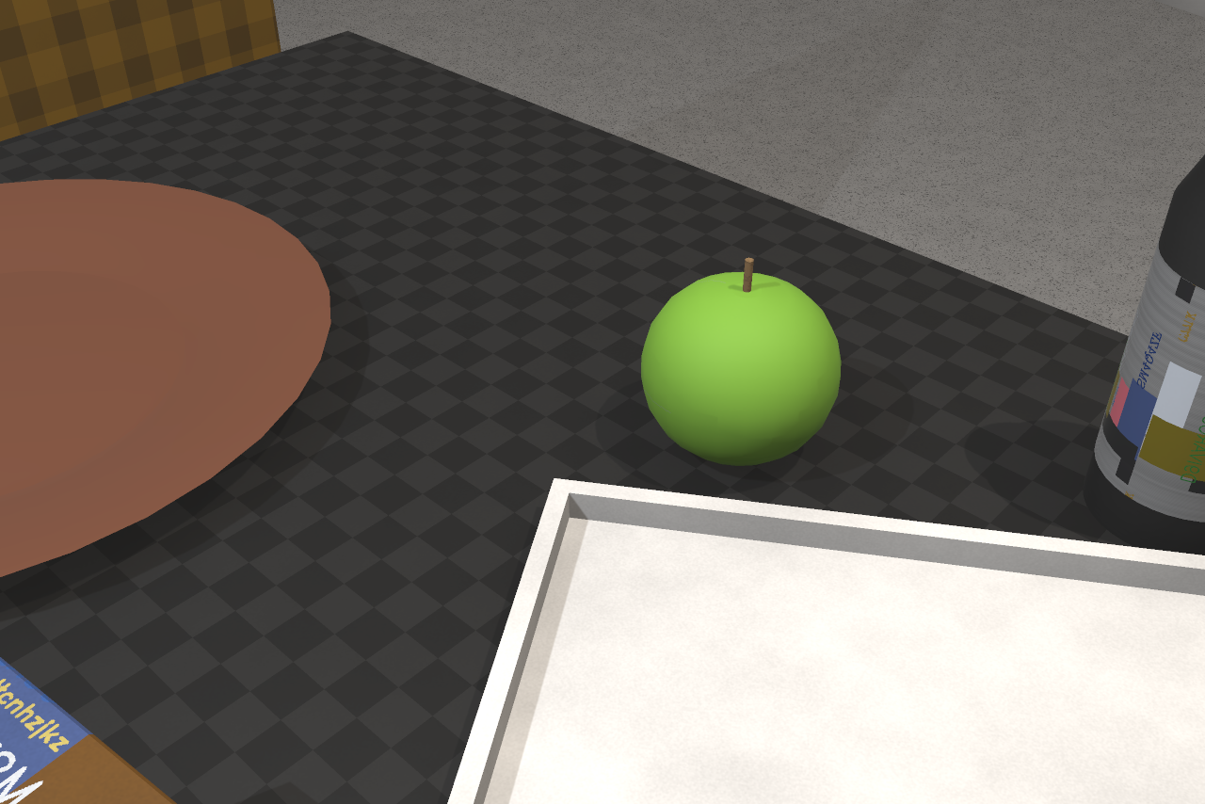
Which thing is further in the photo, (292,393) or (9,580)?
(292,393)

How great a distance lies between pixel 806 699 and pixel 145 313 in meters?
0.28

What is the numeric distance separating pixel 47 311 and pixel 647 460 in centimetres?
22.9

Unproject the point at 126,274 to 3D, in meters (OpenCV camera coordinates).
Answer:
(-0.180, -0.048, 0.461)

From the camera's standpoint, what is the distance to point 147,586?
337 mm

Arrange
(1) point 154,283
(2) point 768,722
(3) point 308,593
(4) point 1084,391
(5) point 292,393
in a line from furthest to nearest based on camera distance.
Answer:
(1) point 154,283 > (4) point 1084,391 > (5) point 292,393 > (3) point 308,593 > (2) point 768,722

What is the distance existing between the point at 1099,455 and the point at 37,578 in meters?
0.30

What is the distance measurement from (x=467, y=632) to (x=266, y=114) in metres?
0.36

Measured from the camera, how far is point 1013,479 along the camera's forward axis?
0.37 m

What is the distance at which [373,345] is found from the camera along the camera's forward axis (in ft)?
1.42

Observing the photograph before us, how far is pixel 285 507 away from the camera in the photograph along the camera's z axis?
1.191ft

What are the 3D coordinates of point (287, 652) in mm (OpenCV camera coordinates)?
(-82, 65, 318)

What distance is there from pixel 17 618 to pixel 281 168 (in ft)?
0.89

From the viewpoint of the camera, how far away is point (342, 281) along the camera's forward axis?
46.7 centimetres

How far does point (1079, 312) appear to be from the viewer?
217.1cm

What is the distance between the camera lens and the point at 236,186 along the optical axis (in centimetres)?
53.1

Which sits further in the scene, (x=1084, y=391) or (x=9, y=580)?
(x=1084, y=391)

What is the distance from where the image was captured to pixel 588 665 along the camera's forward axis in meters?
0.31

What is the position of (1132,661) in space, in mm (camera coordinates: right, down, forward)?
(136, 66, 312)

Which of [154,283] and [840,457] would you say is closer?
[840,457]

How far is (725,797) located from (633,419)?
0.15 m

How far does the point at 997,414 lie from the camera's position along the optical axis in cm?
40.1

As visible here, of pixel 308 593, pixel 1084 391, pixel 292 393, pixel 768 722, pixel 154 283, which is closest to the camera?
pixel 768 722
